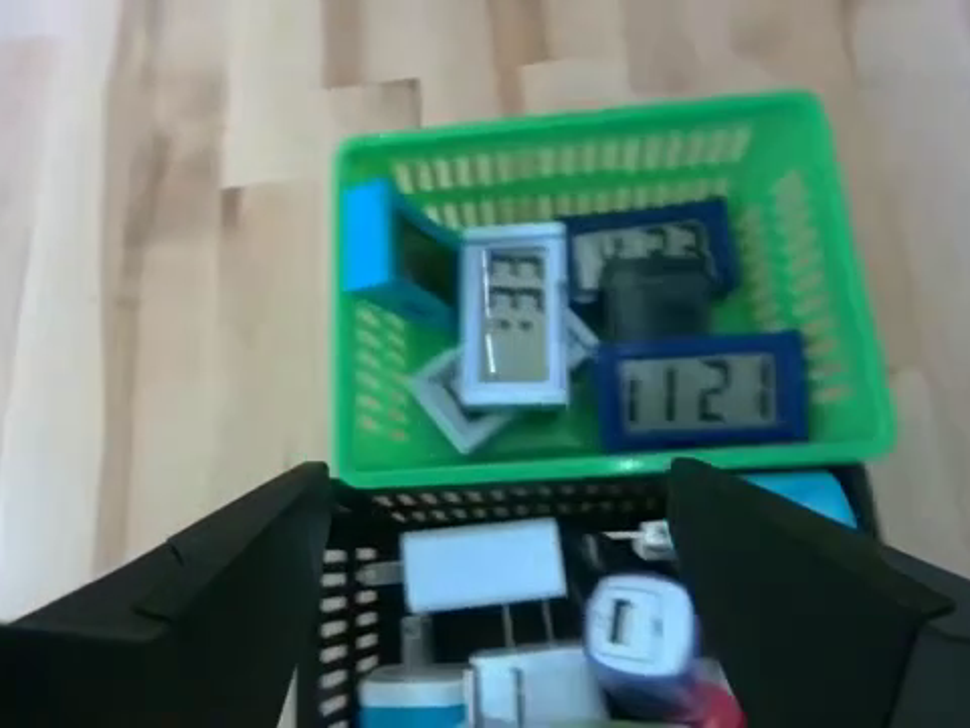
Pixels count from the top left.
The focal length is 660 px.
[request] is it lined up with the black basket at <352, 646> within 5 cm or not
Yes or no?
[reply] no
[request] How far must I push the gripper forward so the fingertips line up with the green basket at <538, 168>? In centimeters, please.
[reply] 13.6 cm
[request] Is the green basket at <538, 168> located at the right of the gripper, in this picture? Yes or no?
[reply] yes
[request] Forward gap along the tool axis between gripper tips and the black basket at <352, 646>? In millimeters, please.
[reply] 62 mm
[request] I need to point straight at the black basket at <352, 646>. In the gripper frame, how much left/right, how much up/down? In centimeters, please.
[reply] 3.8 cm to the left, 9.2 cm down
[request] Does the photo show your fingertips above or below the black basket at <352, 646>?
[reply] above
